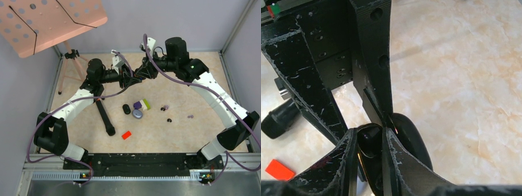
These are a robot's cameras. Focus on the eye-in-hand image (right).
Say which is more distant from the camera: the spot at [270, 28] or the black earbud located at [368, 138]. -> The black earbud located at [368, 138]
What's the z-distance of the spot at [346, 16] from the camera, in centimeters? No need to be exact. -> About 14 centimeters
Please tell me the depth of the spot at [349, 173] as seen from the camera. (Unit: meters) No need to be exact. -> About 0.08 meters
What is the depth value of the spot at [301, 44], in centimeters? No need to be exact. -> About 12 centimeters
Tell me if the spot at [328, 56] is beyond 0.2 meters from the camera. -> Nope
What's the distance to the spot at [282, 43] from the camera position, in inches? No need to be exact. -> About 5 inches
